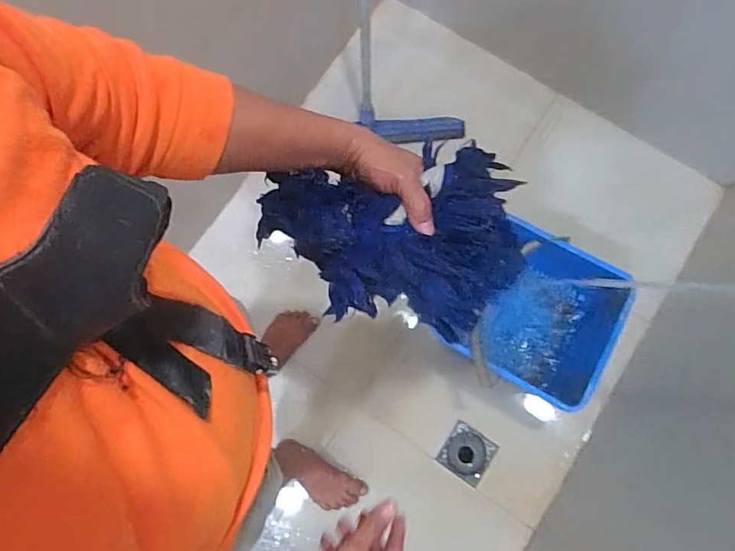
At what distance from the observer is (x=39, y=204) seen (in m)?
0.23

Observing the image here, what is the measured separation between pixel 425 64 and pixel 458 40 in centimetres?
10.8

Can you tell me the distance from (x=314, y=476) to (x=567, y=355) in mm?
656

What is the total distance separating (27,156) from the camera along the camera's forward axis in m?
0.23

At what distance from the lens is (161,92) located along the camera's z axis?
410 mm

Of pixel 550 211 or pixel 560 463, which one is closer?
pixel 560 463

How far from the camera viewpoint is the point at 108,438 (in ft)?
0.90

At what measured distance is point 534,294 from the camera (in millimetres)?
1221

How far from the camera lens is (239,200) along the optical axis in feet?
4.70

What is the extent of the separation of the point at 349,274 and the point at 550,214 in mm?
1043

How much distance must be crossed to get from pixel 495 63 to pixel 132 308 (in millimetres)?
1414

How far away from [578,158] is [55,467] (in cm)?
141.1

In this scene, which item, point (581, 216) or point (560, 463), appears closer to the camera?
point (560, 463)

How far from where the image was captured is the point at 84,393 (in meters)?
0.26

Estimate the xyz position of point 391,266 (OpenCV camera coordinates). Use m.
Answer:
(0.024, -0.009, 0.520)

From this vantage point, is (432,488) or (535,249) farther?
(432,488)

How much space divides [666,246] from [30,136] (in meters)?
1.41

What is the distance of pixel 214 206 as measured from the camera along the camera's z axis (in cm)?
143.5

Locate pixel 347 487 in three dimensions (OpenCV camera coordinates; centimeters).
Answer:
(-4.7, 50.4, 127.0)

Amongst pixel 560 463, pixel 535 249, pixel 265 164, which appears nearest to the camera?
pixel 265 164

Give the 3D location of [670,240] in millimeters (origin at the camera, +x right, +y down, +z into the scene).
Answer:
(764, -91, 1313)

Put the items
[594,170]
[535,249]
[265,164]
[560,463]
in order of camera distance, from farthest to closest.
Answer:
[594,170] → [560,463] → [535,249] → [265,164]

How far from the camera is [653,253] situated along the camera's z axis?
132.8cm
